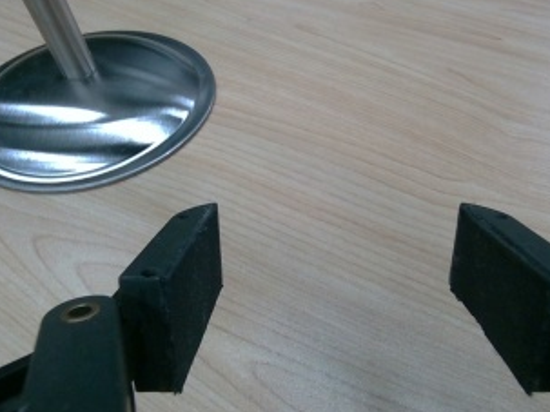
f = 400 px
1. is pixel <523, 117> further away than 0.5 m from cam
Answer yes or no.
no
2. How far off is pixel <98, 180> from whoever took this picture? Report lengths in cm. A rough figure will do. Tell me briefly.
Pixel <98, 180> sits 20 cm from the camera.
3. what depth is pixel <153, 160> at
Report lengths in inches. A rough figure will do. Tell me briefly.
Pixel <153, 160> is at a depth of 8 in.
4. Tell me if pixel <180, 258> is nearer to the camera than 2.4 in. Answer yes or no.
no
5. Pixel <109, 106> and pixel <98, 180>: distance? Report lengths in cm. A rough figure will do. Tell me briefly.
Between pixel <109, 106> and pixel <98, 180>, the distance is 5 cm.
